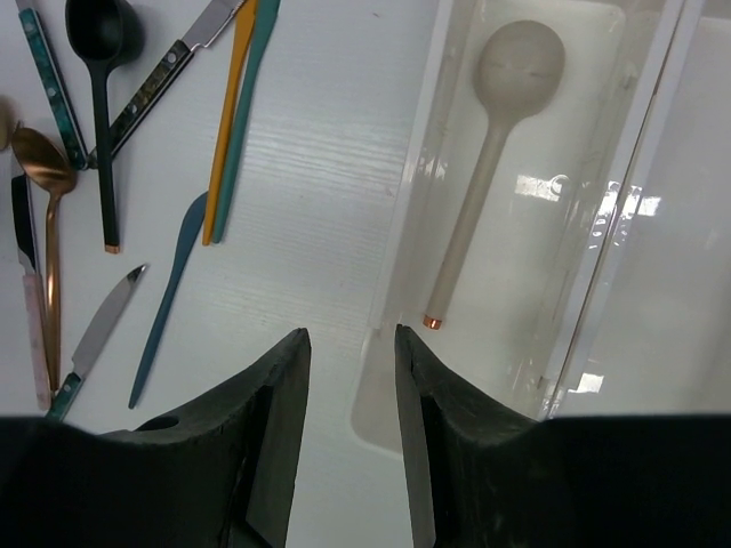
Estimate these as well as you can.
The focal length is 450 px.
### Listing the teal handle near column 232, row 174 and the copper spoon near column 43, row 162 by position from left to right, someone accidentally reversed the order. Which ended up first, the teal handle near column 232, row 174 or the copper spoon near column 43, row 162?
the teal handle

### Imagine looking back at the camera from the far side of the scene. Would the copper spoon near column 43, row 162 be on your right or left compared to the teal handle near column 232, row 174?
right

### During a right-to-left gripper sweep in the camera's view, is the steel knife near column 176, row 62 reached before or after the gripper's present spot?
after

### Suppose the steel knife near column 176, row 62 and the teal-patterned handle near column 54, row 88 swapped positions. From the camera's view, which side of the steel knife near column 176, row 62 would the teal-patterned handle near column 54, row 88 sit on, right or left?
right

